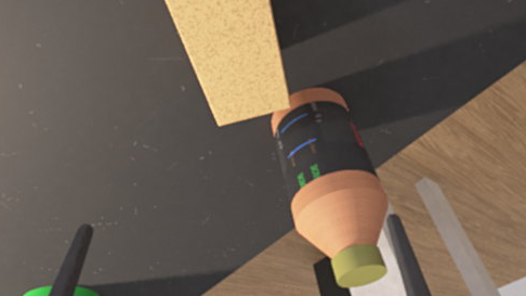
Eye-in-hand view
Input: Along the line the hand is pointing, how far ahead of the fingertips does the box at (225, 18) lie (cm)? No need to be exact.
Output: Approximately 9 cm.
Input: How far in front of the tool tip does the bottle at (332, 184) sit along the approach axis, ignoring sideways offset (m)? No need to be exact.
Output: 0.07 m in the pointing direction.
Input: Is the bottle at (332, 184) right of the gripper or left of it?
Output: From what I can see, right.
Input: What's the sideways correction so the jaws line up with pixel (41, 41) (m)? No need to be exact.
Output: I'd say 0.12 m left.
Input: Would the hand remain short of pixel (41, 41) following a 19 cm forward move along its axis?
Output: No
